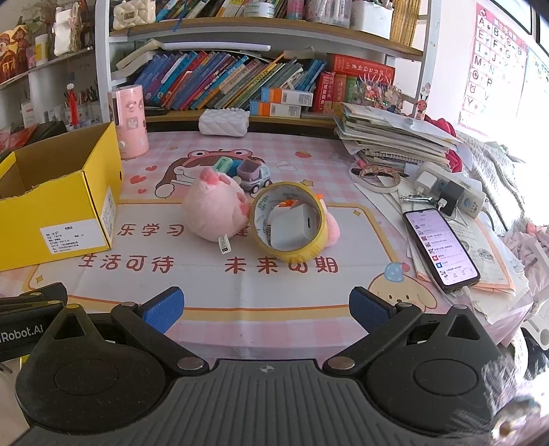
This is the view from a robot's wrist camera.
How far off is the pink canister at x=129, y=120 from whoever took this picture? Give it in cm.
It's roughly 45.6 cm from the lens.
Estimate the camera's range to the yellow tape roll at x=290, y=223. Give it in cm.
29.4 cm, roughly.
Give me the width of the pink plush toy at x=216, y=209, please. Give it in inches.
It measures about 3.1 in.
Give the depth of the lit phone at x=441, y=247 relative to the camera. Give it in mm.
311 mm from the camera.
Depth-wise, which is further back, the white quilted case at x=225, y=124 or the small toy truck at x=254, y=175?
The white quilted case is farther.
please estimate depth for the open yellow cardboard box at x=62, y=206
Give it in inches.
8.9 in from the camera.
